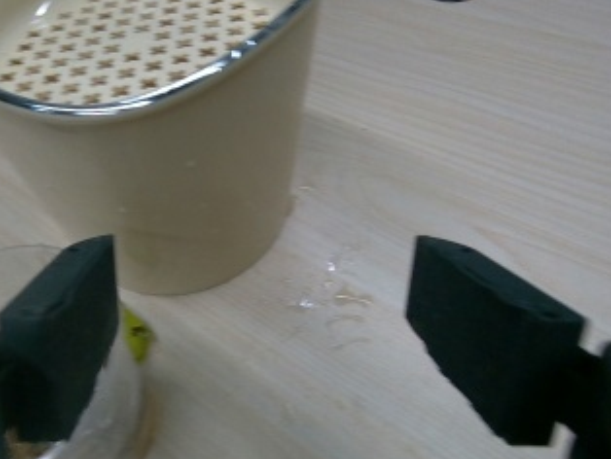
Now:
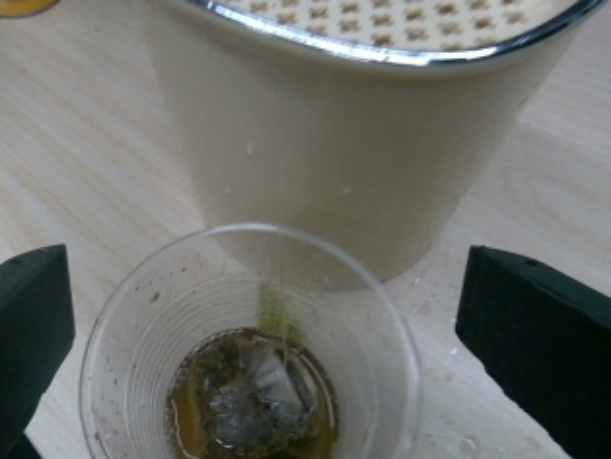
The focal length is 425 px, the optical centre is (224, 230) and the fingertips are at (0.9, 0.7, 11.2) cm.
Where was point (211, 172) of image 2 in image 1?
[46, 203]
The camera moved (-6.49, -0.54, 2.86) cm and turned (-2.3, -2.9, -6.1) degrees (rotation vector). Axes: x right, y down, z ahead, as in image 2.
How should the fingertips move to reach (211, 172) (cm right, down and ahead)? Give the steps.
Same point in image 1: (46, 203)
Lens distortion: small
Without the rotation = (46, 203) rotated by (2.3, 2.9, 6.1) degrees = (75, 169)
Parallax in x = 75 − 211 = -136 px
Pixels from centre = 75 − 224 = -149 px
Depth = (focal length × move right − pixels from centre × move ahead) ÷ parallax = (425 × (-6.49) − (-149) × 2.86) ÷ (-136) = (-2758.25 − (-426.14)) ÷ (-136) = -2332.11 ÷ (-136) = 17.1 cm
Right of the camera = (x − centre x) × depth ÷ focal length = (211 − 224) × 17.1 ÷ 425 = -0.5 cm
Down from the camera = (y − centre y) × depth ÷ focal length = (172 − 230) × 17.1 ÷ 425 = -2.3 cm
From the fingertips = (right, down, depth) − fingertips = (-0.5, -2.3, 17.1) − (0.9, 0.7, 11.2) = (-1.4, -3.0, 5.9) cm
Between the fingers? no
